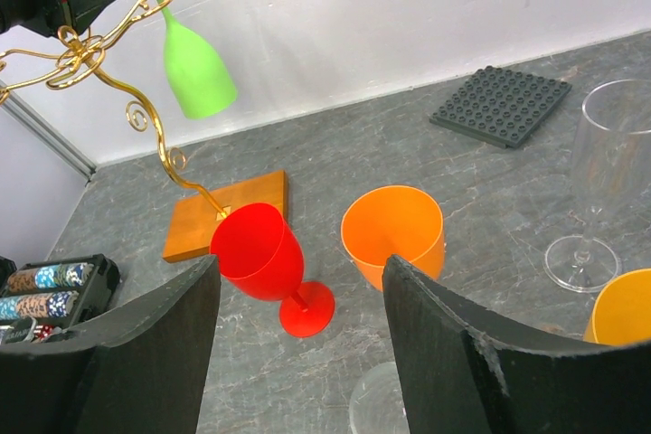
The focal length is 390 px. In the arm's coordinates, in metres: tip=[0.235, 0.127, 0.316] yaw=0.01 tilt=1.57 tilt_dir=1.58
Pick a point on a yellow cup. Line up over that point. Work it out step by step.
Yellow cup: pixel (643, 307)
Spot straight below the gripper: (423, 425)
Gap right in the image ≈ 0.165 m
Gap up in the image ≈ 0.030 m
Image right, in the arm's axes = (cos(yaw), sin(yaw)) = (cos(0.01), sin(0.01)) = (1.000, 0.010)
Image up, in the arm's axes = (-sin(yaw), cos(yaw)) = (-0.010, 1.000)
Move = gap right * image right + gap up * image up = 0.165 * (1.000, 0.010) + 0.030 * (-0.010, 1.000) = (0.165, 0.032) m
Target = tip + move = (0.235, 0.127) + (0.165, 0.032) = (0.400, 0.159) m
Length of the move = sqrt(0.165^2 + 0.032^2) = 0.168 m
Lined up to begin with (within 0.02 m)? 0.168 >= 0.02, so no
